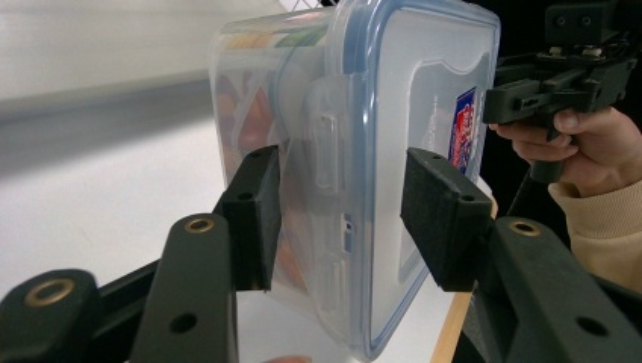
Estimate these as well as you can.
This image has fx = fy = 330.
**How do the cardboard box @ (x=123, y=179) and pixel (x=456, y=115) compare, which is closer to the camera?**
no cardboard box visible

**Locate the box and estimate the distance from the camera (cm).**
(x=394, y=91), 12.1 cm

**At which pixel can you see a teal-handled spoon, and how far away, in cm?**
not in view

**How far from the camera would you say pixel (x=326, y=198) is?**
12.0 cm

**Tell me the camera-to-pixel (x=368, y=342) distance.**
14.2 cm

